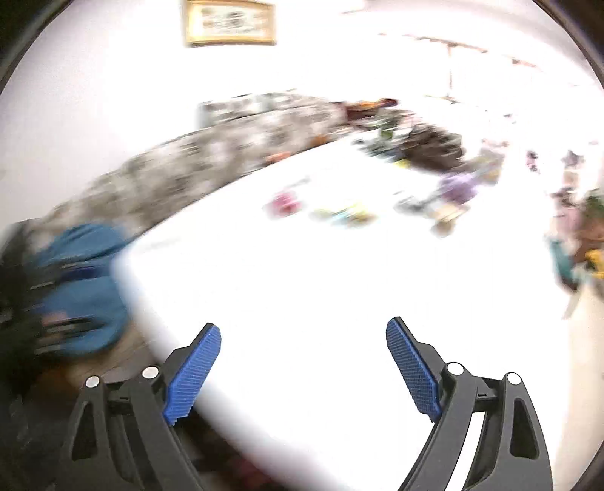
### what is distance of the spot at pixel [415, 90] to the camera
Depth: 115.9 inches.

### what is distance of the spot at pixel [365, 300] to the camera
Depth: 11.2 inches.

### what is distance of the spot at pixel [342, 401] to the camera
Depth: 7.7 inches.

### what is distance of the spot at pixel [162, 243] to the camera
Depth: 17.1 inches.

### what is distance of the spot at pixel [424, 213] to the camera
Depth: 16.8 inches.

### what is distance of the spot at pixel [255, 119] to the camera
Depth: 59.8 inches.

